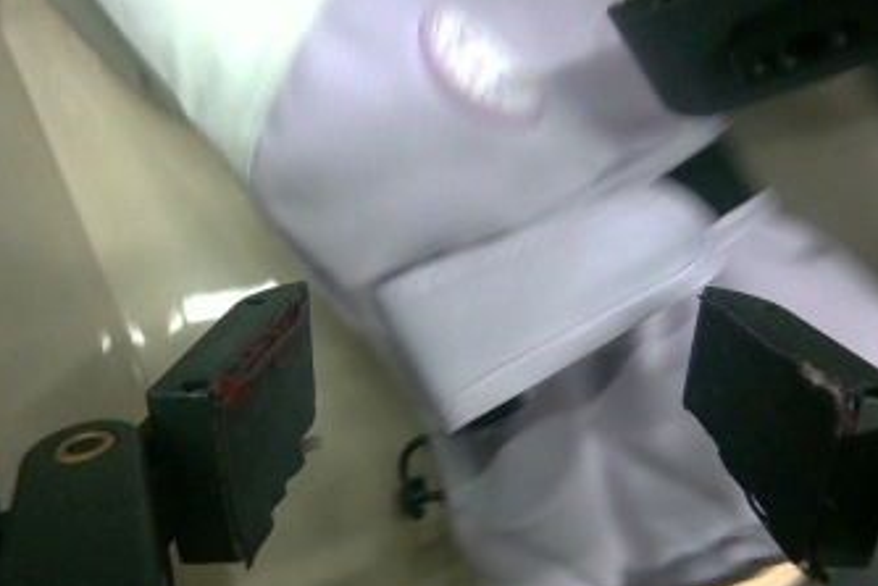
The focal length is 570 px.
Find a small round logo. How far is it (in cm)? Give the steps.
Location: (479, 69)
Edges: (424, 24), (537, 114)
Span in the image = √((537 − 424)² + (114 − 24)²) = 144 px
Physical span ≈ 2.4 cm
Distance from the camera = focal length × physical span / span in the image = 570 × 2.4 / 144 = 9.5 cm
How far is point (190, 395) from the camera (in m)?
0.061
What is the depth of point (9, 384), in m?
0.150
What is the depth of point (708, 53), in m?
0.084
